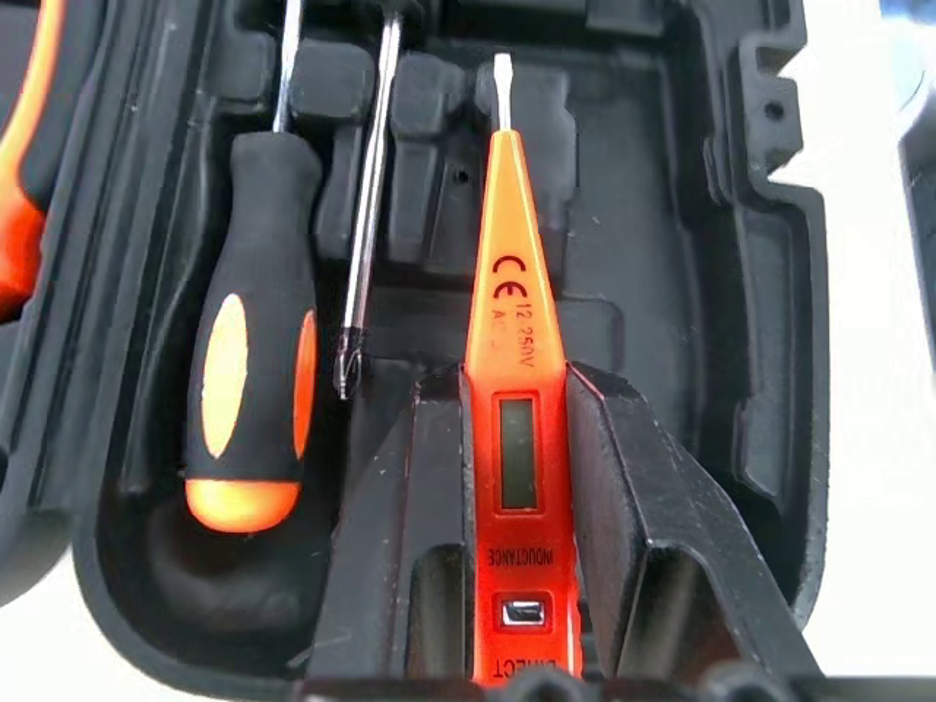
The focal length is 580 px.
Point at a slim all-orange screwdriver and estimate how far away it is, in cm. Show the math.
Pixel: (505, 315)
Endpoints: (464, 370), (566, 367)
Size in pixels = sqrt((566 - 464)^2 + (370 - 367)^2) = 102 px
Actual size: about 1.6 cm
Distance = focal length * actual size / size in pixels = 580 * 1.6 / 102 = 9.1 cm
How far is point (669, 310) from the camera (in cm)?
13.7
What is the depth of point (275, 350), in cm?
11.5
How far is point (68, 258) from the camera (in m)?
0.11
